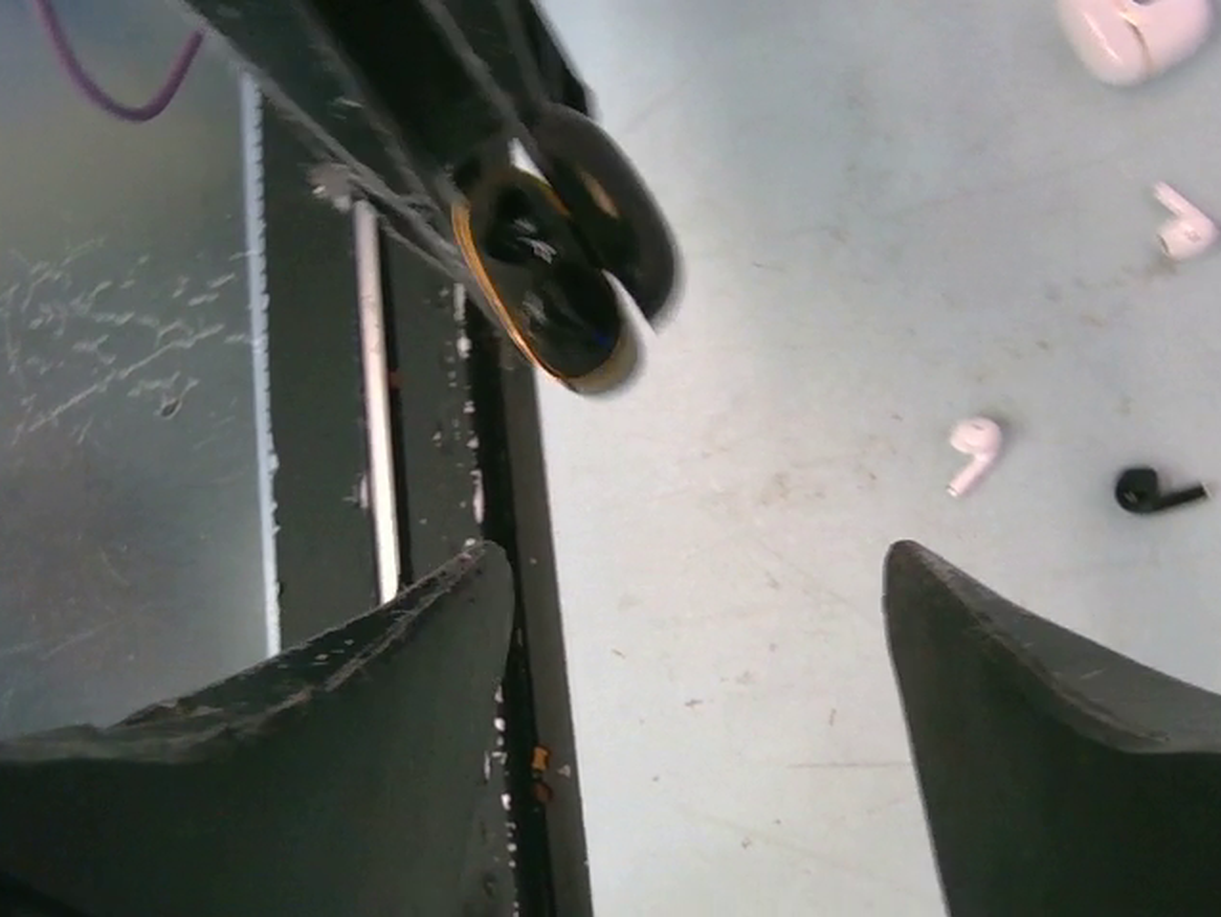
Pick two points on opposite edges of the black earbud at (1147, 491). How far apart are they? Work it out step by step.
True size ≈ 3.2 cm
Endpoints: (1114, 491), (1206, 491)
Size in the image = 1206 - 1114 = 92 px
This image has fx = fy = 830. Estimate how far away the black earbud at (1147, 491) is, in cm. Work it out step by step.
Distance from the camera = focal length * true size / size in the image = 830 * 3.2 / 92 = 28.9 cm
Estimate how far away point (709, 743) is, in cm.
34.2
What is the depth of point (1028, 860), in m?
0.085
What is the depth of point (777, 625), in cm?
34.0
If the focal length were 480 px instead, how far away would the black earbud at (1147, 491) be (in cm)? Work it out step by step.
Distance from the camera = focal length * true size / size in the image = 480 * 3.2 / 92 = 16.7 cm
